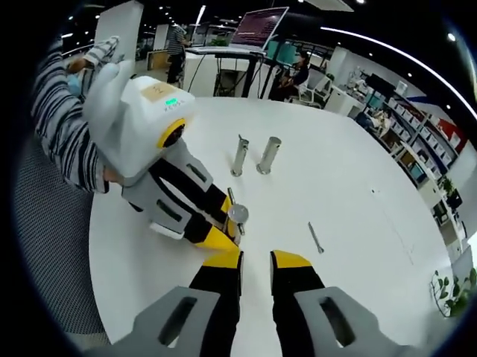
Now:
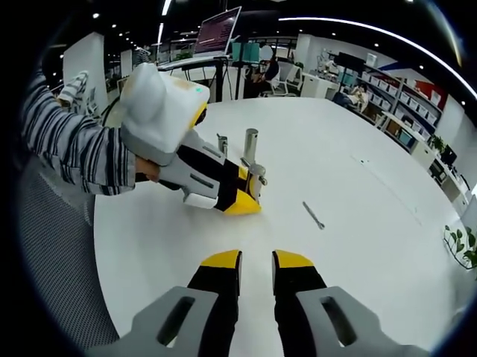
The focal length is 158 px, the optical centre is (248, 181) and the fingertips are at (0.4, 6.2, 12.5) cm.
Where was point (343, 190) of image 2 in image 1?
[348, 217]
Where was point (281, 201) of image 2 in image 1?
[287, 217]
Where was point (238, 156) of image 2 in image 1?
[255, 162]
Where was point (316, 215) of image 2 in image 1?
[318, 238]
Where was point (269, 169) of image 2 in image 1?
[282, 181]
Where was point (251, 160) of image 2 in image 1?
[267, 169]
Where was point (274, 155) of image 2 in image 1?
[290, 167]
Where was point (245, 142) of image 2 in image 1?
[266, 150]
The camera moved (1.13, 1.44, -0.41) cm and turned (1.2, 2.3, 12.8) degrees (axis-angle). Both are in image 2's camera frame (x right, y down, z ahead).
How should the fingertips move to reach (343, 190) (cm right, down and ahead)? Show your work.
Same point in image 1: (348, 217)
Lens distortion: too large to triangulate
Depth by eye ≈ 25.7 cm
Right of the camera ≈ 17.7 cm
Down from the camera ≈ 1.7 cm
Offset = (right, down, depth) − fingertips = (17.7, 1.7, 25.7) − (0.4, 6.2, 12.5) = (17.3, -4.5, 13.2) cm
Is that point where the fingertips would close? no
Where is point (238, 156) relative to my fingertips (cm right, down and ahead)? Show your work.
Same point in image 1: (255, 162)
Lens distortion: small
With the camera's turn undone = (255, 162) rotated by (-1.2, -2.3, -12.8) degrees = (245, 165)
Parallax in y = 165 − 156 = 9 px, too small to triangulate
Depth by eye ≈ 29.6 cm
Right of the camera = (x − centre x) × depth / focal length = (238 − 248) × 29.6 / 158 = -1.9 cm
Down from the camera = (y − centre y) × depth / focal length = (156 − 181) × 29.6 / 158 = -4.7 cm
Offset = (right, down, depth) − fingertips = (-1.9, -4.7, 29.6) − (0.4, 6.2, 12.5) = (-2.3, -10.9, 17.1) cm
Is that point where the fingertips would close? no
